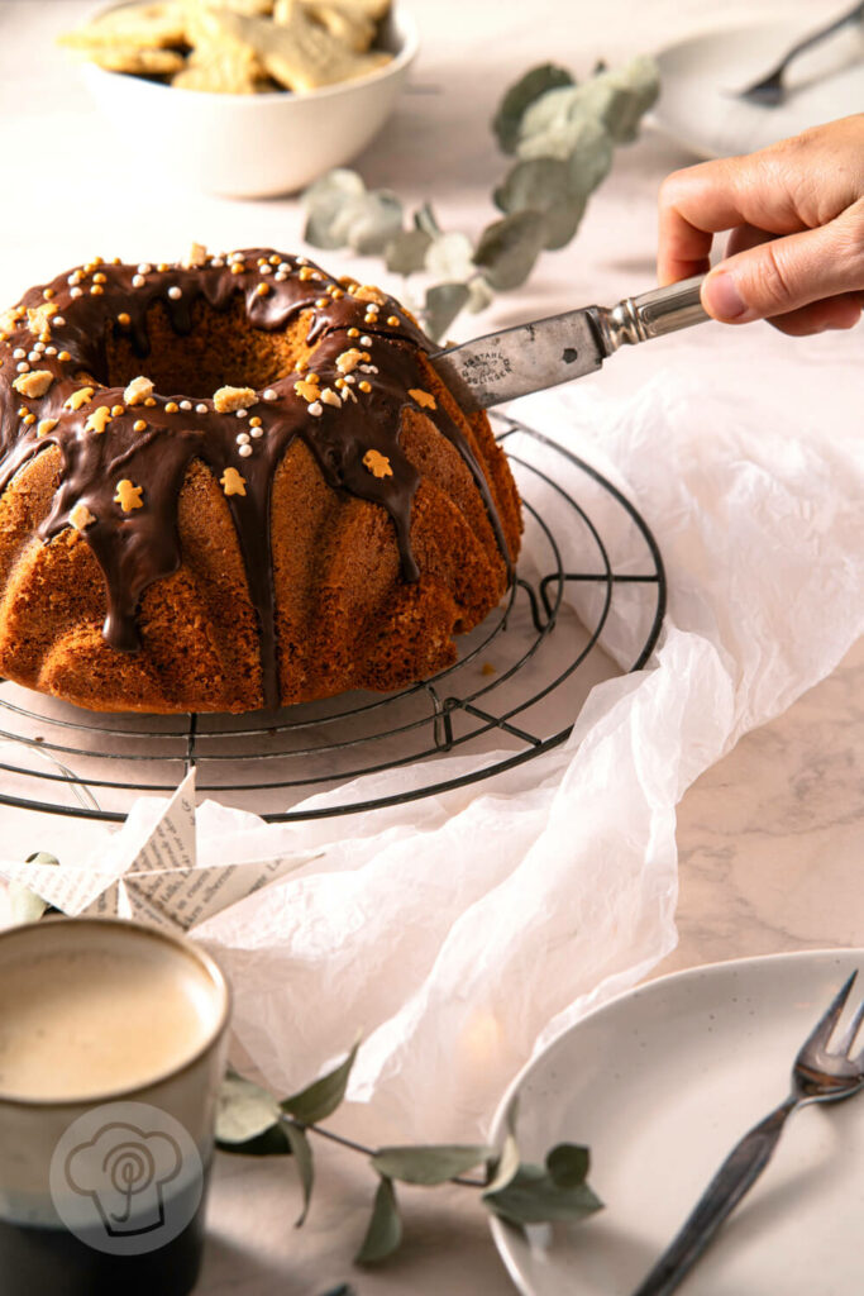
**Can you see whether the spot at (x=549, y=882) or the spot at (x=399, y=415) is farther from the camera?**
Farther: the spot at (x=399, y=415)

**How far from the camera would you say the silver knife handle located at (x=652, y=314) is? Measure in cm.**
Around 88.3 cm.

**Measure the knife located at (x=562, y=344) to the spot at (x=549, y=882), straight line. Measure in cm.**
25.4 cm or so.

**How far away does the knife sit from the point where this was shot? Measure in cm.**
It's about 89.4 cm away.

